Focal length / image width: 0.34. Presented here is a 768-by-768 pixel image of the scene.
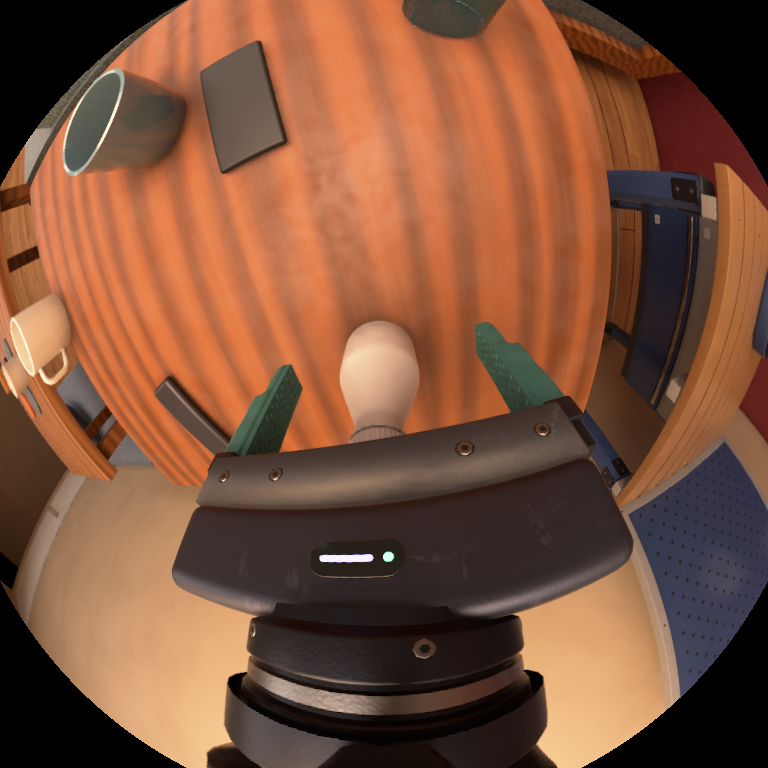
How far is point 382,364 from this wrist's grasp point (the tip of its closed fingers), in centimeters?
1.2

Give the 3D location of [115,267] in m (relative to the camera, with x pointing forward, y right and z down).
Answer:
(0.157, -0.301, -0.131)

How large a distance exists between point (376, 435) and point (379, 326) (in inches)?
4.07

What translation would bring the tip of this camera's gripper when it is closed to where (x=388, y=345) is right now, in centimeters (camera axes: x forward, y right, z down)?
(2.3, 0.4, -1.0)

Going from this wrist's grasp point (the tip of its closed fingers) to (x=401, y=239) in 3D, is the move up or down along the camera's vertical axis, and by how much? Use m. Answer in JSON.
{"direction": "up", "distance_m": 0.094}

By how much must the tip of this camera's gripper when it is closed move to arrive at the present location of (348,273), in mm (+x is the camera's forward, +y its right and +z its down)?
(39, -27, -71)

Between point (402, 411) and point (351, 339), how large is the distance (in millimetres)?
82

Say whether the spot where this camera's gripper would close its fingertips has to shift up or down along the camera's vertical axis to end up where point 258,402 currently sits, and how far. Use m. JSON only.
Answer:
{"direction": "down", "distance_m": 0.025}

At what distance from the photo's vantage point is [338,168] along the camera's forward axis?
142mm

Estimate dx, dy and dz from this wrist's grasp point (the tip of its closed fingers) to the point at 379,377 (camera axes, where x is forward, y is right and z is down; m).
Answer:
(0.005, -0.002, 0.012)

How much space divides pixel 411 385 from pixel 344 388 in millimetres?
45

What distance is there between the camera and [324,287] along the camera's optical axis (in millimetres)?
197

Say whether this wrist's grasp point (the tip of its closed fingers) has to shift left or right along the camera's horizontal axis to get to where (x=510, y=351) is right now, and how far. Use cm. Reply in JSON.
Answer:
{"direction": "right", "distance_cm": 5.8}

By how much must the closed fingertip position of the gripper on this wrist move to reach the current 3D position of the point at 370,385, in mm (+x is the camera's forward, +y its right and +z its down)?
(2, -7, 17)

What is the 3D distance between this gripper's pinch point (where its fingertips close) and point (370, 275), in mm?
81

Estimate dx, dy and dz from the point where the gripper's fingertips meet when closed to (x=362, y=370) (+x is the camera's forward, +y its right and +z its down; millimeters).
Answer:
(12, -13, 7)

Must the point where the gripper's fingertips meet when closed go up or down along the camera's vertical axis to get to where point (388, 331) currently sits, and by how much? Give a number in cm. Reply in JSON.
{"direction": "up", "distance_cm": 2.4}

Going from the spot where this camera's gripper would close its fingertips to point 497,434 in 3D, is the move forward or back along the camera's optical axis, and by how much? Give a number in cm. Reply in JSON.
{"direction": "back", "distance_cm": 9.3}

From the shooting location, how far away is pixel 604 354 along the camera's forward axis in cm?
95.0

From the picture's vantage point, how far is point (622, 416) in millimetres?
663
